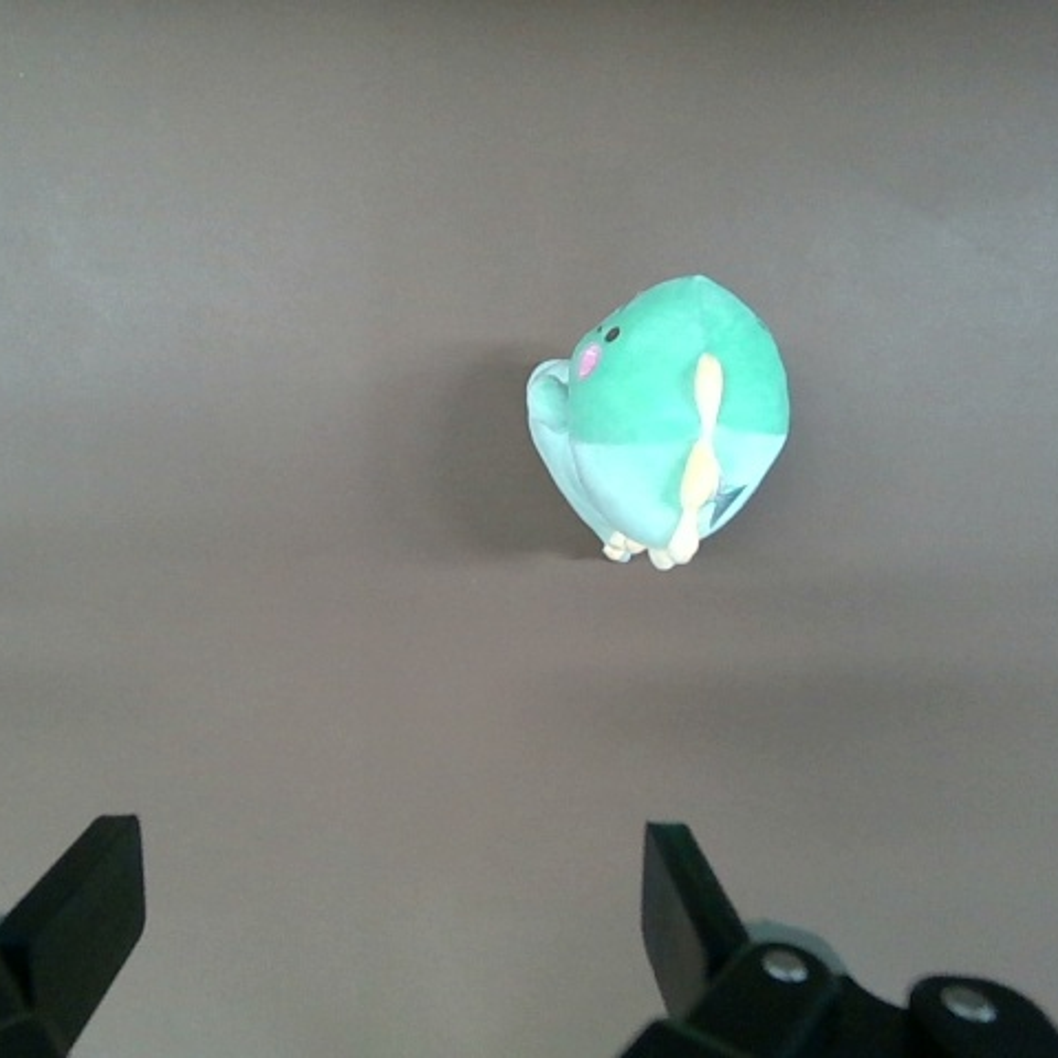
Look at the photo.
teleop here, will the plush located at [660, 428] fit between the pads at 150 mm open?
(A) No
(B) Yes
B
